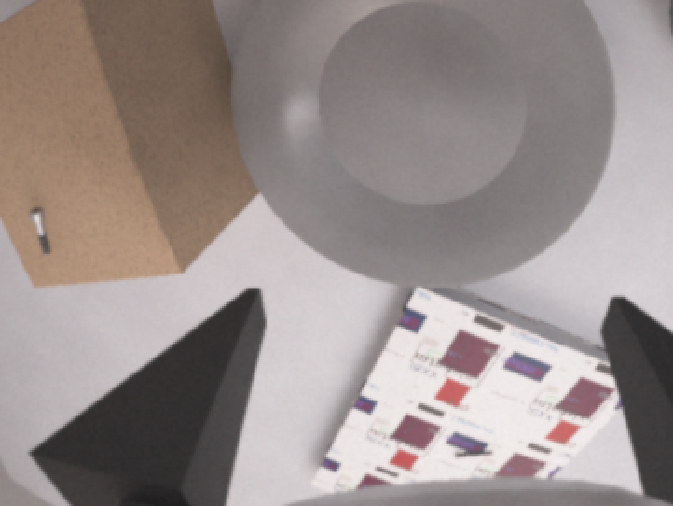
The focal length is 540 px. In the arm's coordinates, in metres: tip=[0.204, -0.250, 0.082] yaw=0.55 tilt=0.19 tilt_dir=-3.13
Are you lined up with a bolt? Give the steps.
Bolt: pixel (43, 238)
Spot straight below the gripper: (467, 155)
Error right in the picture ≈ -0.146 m
Error up in the picture ≈ -0.015 m
Picture right, in the arm's axes = (cos(yaw), sin(yaw)) = (cos(0.55), sin(0.55)) = (0.853, 0.523)
Picture up, in the arm's axes = (-sin(yaw), cos(yaw)) = (-0.523, 0.853)
Move = error right × picture right + error up × picture up = -0.146 × (0.853, 0.523) + (-0.015) × (-0.523, 0.853) = (-0.117, -0.089) m
Target = tip + move = (0.204, -0.250) + (-0.117, -0.089) = (0.087, -0.339) m
Length of the move = √((-0.117)² + (-0.089)²) = 0.147 m
Lined up (within 0.02 m)? 0.147 ≥ 0.02, so no
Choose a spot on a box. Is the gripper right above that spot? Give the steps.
Box: pixel (107, 126)
Spot straight below the gripper: (467, 155)
Error right in the picture ≈ -0.107 m
Error up in the picture ≈ 0.029 m
Picture right, in the arm's axes = (cos(yaw), sin(yaw)) = (cos(0.55), sin(0.55)) = (0.853, 0.523)
Picture up, in the arm's axes = (-sin(yaw), cos(yaw)) = (-0.523, 0.853)
Move = error right × picture right + error up × picture up = -0.107 × (0.853, 0.523) + 0.029 × (-0.523, 0.853) = (-0.106, -0.031) m
Target = tip + move = (0.204, -0.250) + (-0.106, -0.031) = (0.098, -0.281) m
Length of the move = √((-0.106)² + (-0.031)²) = 0.110 m
Lined up (within 0.02 m)? 0.110 ≥ 0.02, so no
